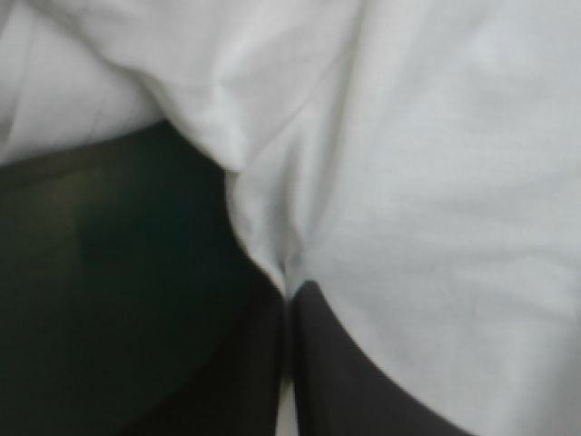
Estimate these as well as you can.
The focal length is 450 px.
* **distance camera to the teal-green cover located at <110, 301>:** 12.0 cm.
* **the spot at <18, 398> to the teal-green cover located at <110, 301> dist:** 4.1 cm.
* **depth to the spot at <290, 99>:** 10.9 cm.
